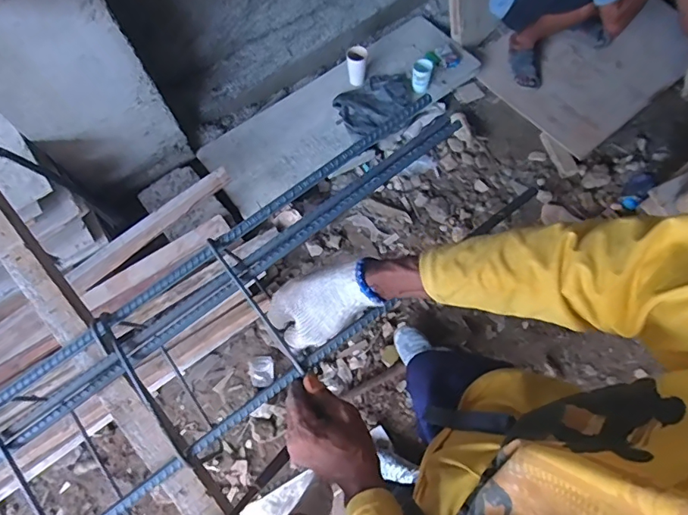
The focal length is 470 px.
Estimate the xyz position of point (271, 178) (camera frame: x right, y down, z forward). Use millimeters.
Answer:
(-265, -290, 1719)

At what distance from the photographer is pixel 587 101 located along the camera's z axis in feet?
6.482

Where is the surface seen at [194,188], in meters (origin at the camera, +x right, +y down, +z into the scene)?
(-0.478, -0.219, 1.499)

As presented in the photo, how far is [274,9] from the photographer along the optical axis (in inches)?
69.93

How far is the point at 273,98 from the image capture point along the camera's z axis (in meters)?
1.944

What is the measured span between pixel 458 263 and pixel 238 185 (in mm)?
1371

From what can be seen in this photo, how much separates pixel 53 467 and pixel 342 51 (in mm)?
1880

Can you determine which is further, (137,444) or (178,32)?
(178,32)

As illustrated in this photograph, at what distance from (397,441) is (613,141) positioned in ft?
4.653

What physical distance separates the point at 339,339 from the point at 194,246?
109.7cm

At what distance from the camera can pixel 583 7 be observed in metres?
1.611

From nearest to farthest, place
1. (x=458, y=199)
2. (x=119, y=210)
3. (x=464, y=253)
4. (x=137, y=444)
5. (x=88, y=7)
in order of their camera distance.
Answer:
(x=464, y=253) < (x=137, y=444) < (x=88, y=7) < (x=119, y=210) < (x=458, y=199)

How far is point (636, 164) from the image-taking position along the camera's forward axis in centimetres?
184.3

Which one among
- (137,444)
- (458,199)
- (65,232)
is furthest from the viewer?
(458,199)

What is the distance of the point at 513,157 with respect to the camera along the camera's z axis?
1.945m

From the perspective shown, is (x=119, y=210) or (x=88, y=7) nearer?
(x=88, y=7)

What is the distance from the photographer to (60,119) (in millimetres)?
1311

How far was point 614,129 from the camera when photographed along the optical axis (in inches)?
77.41

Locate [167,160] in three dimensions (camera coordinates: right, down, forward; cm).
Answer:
(-63.6, -34.9, 169.7)

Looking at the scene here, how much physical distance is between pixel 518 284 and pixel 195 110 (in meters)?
1.594

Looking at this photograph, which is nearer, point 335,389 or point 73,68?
point 73,68

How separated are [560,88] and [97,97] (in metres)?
1.733

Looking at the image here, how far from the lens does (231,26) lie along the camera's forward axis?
1690 mm
